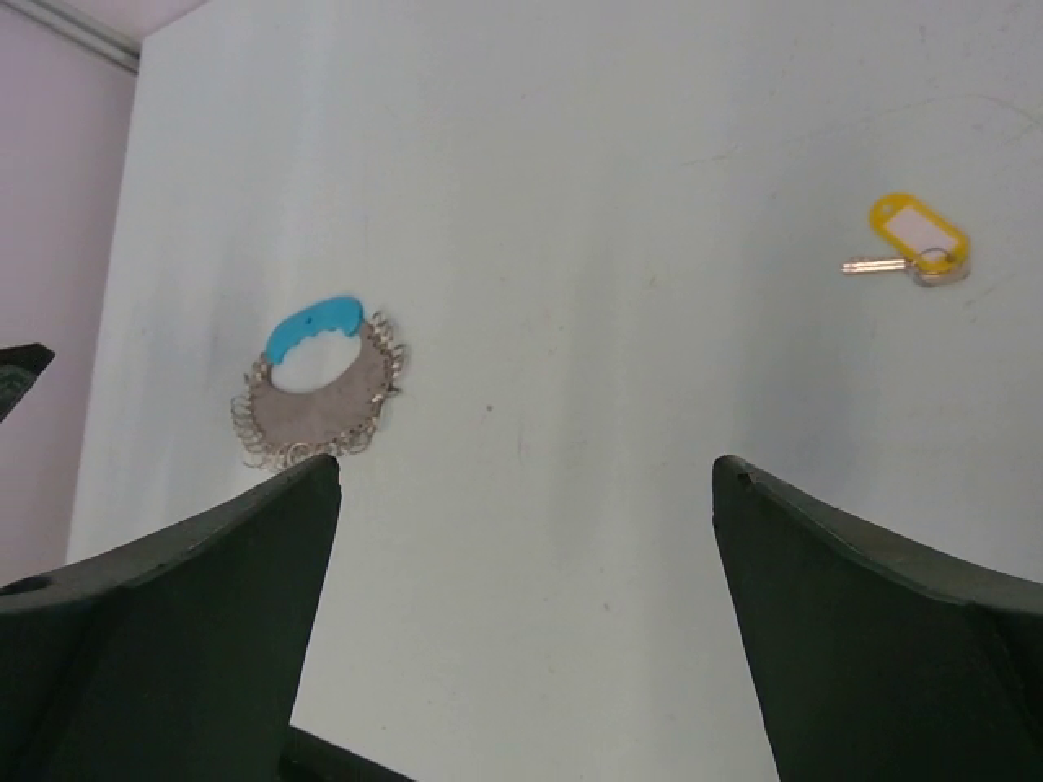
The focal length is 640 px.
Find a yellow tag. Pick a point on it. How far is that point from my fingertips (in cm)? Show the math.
Where the fingertips would meet: at (523, 466), depth ≈ 14.9 cm
Yellow tag: at (910, 227), depth ≈ 30.4 cm
Forward = object depth − fingertip depth = 30.4 − 14.9 = 15.5 cm
Right of the fingertips ≈ 18.5 cm
Down from the fingertips ≈ -9.7 cm
Total distance = √(forward² + right² + down²) = √(15.5² + 18.5² + (-9.7)²) = 26.0 cm
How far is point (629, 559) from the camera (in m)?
0.358
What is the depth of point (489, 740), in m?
0.391
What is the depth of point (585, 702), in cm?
36.0
